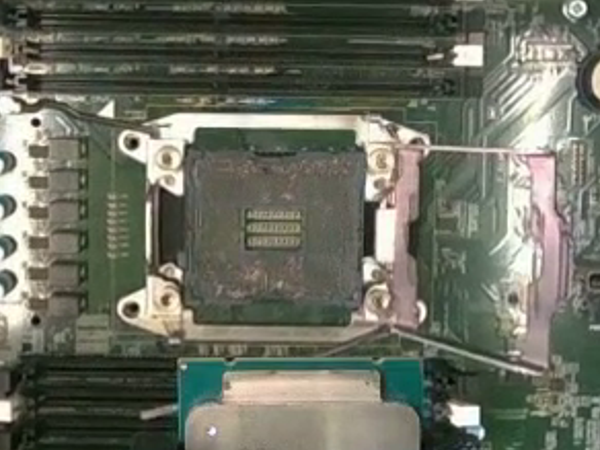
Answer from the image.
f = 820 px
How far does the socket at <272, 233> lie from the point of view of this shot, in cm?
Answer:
I'd estimate 27.2 cm.
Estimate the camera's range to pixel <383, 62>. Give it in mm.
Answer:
Pixel <383, 62> sits about 266 mm away.
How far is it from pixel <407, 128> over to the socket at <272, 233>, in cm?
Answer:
Roughly 5.7 cm.
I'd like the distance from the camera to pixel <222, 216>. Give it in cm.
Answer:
Maybe 27.0 cm.
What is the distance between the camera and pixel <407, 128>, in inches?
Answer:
Approximately 10.7 in.
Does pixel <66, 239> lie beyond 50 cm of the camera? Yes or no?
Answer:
No
